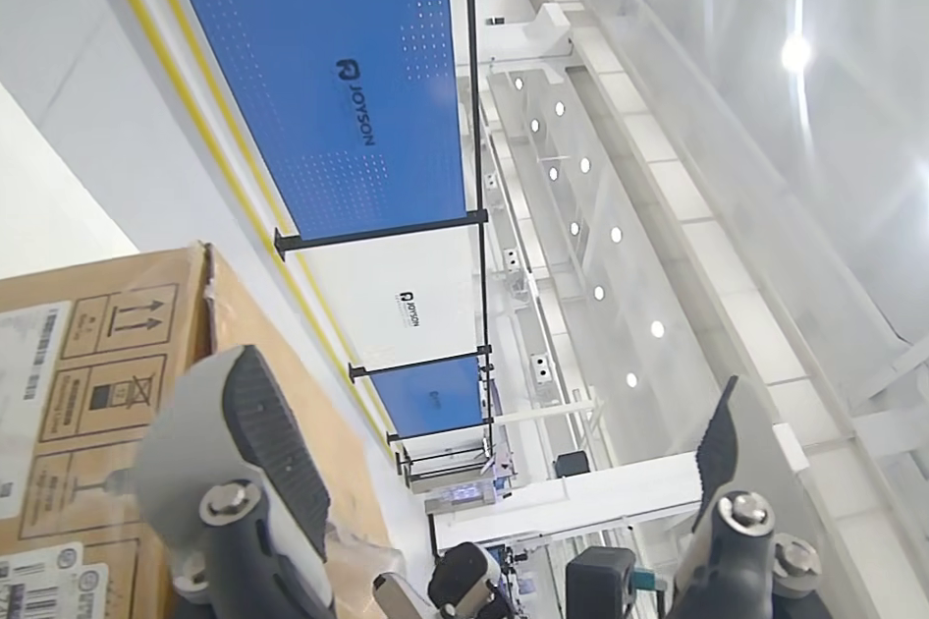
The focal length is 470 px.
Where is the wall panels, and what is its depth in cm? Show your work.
Location: (322, 38)
Edge pixels: (227, 78), (452, 53)
Apparent span = √((452 - 227)² + (78 - 53)²) = 226 px
True span ≈ 91.6 cm
Distance = focal length · true span / apparent span = 470 · 91.6 / 226 = 190.5 cm
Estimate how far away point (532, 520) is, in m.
6.23
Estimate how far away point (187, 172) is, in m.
1.65
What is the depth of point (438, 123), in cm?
216.0
